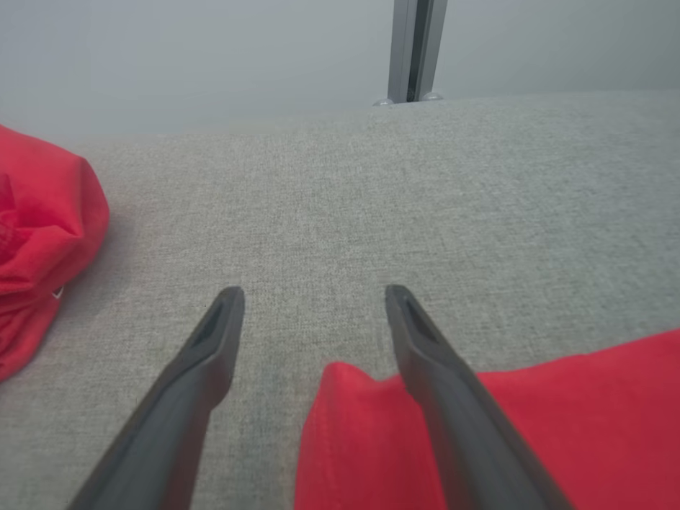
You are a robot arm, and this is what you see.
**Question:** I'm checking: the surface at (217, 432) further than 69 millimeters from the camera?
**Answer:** yes

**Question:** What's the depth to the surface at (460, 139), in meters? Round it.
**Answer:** 0.23 meters

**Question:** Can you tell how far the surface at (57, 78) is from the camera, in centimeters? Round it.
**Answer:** 48 centimeters

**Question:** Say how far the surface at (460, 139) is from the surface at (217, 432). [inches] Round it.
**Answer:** 8 inches

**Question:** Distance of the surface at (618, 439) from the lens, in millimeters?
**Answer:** 102 millimeters

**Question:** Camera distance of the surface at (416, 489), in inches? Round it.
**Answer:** 4 inches

